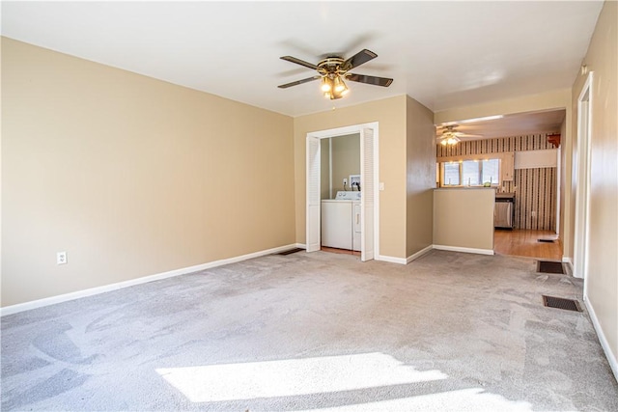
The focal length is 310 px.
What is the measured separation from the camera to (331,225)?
5.84 metres

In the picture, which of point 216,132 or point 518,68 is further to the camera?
point 216,132

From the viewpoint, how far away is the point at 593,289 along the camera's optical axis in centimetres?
253

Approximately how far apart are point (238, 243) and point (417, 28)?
11.9ft

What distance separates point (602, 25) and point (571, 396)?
268cm

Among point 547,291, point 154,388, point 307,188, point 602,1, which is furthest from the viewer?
point 307,188

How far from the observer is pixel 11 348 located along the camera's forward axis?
2.15m

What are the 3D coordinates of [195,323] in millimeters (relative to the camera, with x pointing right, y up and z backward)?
(-941, -977, -2541)

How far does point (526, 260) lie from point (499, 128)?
3654 mm

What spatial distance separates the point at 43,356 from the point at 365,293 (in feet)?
8.68

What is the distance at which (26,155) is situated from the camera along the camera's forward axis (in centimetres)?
282

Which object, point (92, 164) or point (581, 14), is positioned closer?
point (581, 14)

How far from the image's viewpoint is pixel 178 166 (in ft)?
13.1

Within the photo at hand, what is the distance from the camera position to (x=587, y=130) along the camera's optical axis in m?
3.32

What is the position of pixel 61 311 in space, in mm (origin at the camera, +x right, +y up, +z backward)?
(-2271, -965, -2809)

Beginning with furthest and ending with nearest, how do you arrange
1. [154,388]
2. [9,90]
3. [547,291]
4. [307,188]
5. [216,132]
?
1. [307,188]
2. [216,132]
3. [547,291]
4. [9,90]
5. [154,388]

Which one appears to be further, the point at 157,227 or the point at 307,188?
the point at 307,188

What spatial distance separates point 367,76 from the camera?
10.3ft

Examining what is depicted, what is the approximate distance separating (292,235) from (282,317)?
318 centimetres

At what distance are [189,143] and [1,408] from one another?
10.3ft

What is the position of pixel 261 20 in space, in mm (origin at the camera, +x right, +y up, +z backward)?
(-392, 1519, -2510)

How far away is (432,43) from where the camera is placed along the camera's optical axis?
2.93 m

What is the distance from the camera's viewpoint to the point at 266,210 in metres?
5.26
